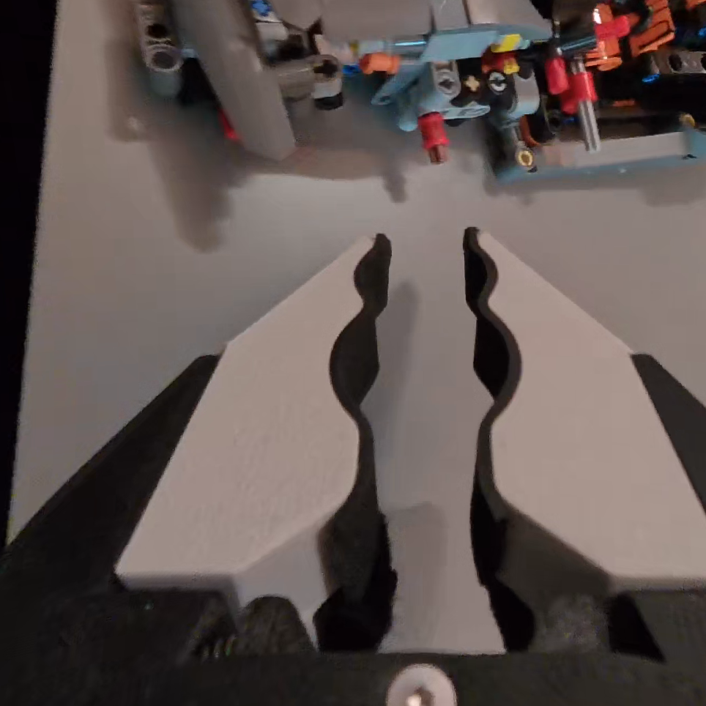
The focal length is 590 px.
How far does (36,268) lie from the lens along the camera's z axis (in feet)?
0.452

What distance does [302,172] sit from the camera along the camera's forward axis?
15.7 centimetres

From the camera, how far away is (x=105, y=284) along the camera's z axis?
5.58 inches

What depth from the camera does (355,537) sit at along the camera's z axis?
0.075m

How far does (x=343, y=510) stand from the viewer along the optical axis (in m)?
0.073

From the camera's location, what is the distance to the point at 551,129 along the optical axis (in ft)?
0.532

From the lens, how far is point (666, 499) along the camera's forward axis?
6.9 centimetres

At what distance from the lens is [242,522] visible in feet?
0.239

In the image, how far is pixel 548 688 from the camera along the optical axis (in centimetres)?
5.2

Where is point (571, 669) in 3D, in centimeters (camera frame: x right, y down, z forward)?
(2.0, 2.7, 5.2)
